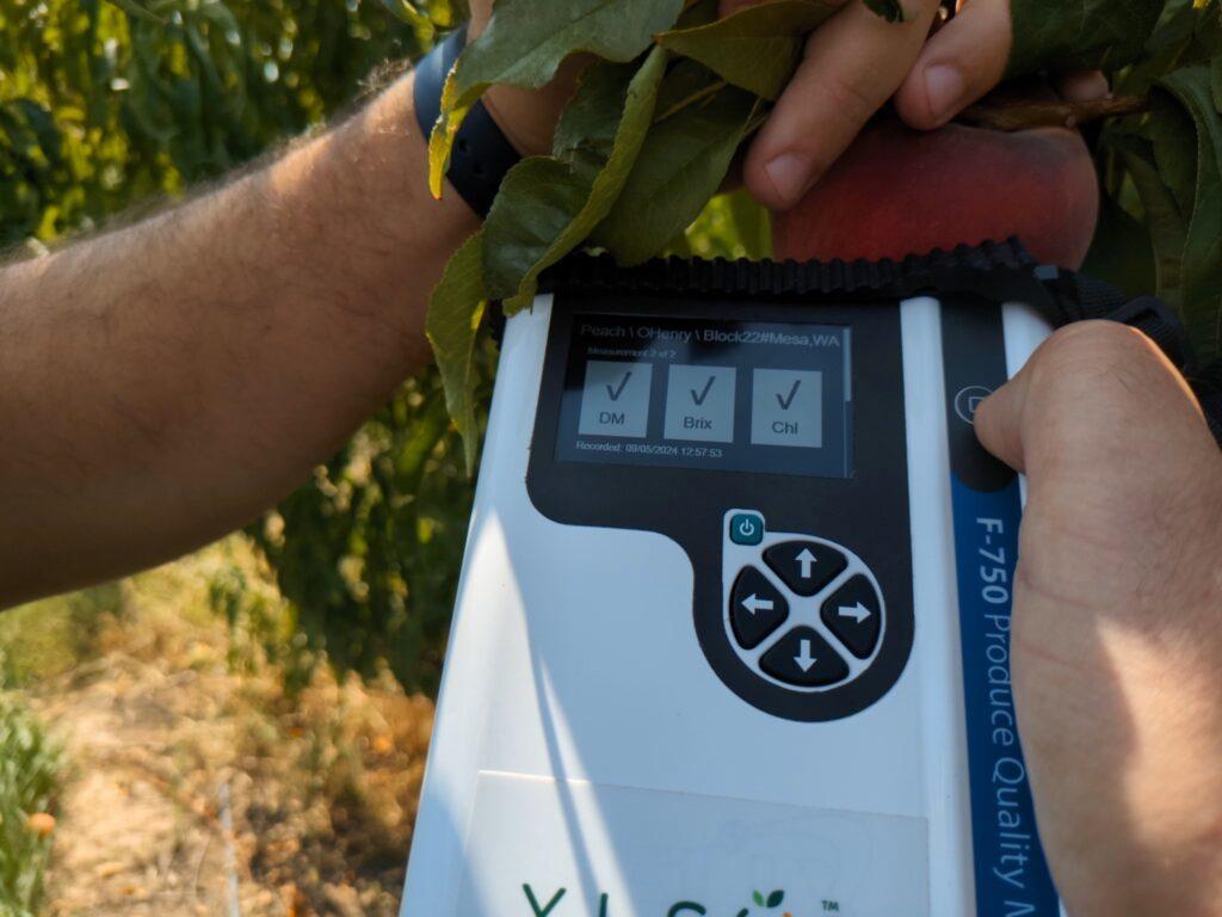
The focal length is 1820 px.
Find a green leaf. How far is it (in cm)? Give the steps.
Pixel: (569, 177)
Edges: (492, 295), (658, 48)
Apparent size = sqrt((658 - 492)^2 + (295 - 48)^2) = 298 px
True size ≈ 6.7 cm
Depth = focal length * true size / apparent size = 1820 * 6.7 / 298 = 40.9 cm
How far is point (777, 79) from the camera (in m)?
0.427
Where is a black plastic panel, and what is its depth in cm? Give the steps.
Pixel: (769, 494)
Edges: (553, 321), (912, 615)
Apparent size = sqrt((912 - 553)^2 + (615 - 321)^2) = 464 px
True size ≈ 10.4 cm
Depth = focal length * true size / apparent size = 1820 * 10.4 / 464 = 40.8 cm
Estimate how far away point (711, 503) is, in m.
0.407
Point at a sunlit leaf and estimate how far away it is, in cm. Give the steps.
Pixel: (460, 336)
Edges: (467, 240), (467, 467)
Apparent size = 467 - 240 = 227 px
True size ≈ 5.2 cm
Depth = focal length * true size / apparent size = 1820 * 5.2 / 227 = 41.7 cm
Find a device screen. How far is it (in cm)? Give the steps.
Pixel: (708, 395)
Edges: (566, 388), (850, 402)
Apparent size = sqrt((850 - 566)^2 + (402 - 388)^2) = 284 px
True size ≈ 6.5 cm
Depth = focal length * true size / apparent size = 1820 * 6.5 / 284 = 41.7 cm
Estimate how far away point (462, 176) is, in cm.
51.2
